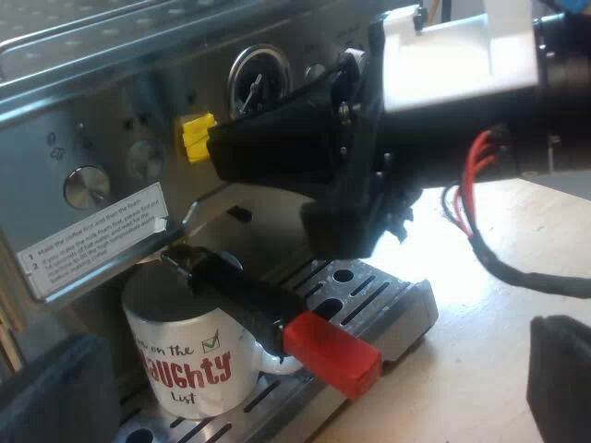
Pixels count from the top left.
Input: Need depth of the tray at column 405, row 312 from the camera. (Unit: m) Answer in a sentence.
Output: The tray at column 405, row 312 sits 0.479 m from the camera.
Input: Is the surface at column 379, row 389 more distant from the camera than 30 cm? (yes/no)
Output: yes
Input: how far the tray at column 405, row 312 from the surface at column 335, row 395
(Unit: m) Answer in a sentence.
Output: The tray at column 405, row 312 and the surface at column 335, row 395 sit about 0.098 m from each other.
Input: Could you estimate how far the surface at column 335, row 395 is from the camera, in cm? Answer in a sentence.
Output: In camera coordinates, the surface at column 335, row 395 has a depth of 43.0 cm.
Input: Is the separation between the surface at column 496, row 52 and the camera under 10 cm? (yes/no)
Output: no
